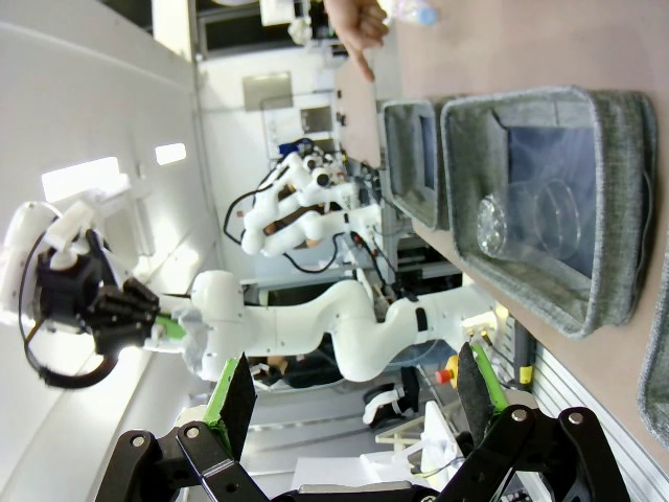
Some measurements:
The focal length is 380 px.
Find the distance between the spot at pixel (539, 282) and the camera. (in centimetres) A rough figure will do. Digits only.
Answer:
41
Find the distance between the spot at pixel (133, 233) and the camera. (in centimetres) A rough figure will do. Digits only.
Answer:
288
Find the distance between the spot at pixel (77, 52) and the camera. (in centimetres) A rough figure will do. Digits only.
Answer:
205
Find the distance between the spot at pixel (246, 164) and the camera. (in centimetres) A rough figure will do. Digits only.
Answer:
568
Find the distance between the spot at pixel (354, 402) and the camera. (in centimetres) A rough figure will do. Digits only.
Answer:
378
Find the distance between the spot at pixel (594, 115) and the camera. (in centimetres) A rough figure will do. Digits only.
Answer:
22
